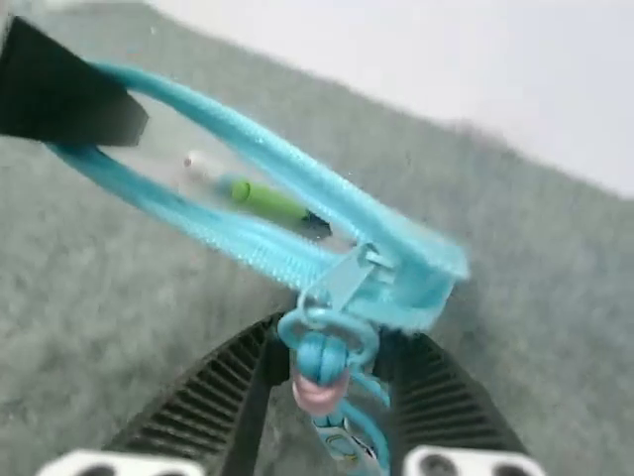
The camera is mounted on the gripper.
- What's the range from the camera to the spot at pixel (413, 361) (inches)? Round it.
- ~4 in.
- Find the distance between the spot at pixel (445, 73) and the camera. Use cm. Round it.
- ~39 cm.
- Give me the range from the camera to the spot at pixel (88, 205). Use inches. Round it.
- ~11 in.
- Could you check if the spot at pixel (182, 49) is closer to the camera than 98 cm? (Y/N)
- Y.
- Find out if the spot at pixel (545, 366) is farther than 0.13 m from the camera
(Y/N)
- Y.
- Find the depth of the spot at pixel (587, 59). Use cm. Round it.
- ~35 cm.
